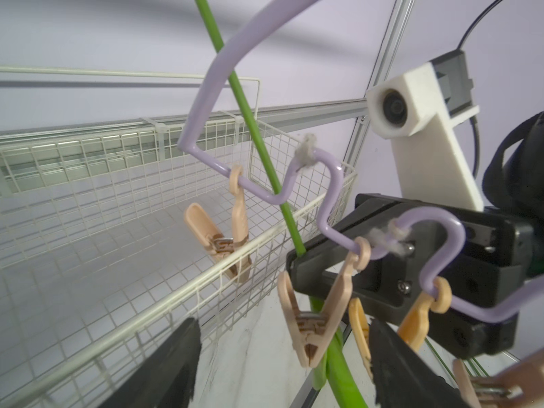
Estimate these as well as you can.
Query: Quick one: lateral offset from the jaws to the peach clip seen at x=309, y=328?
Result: right: 1.2 cm
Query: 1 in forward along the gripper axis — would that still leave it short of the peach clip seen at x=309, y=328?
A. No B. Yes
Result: A.
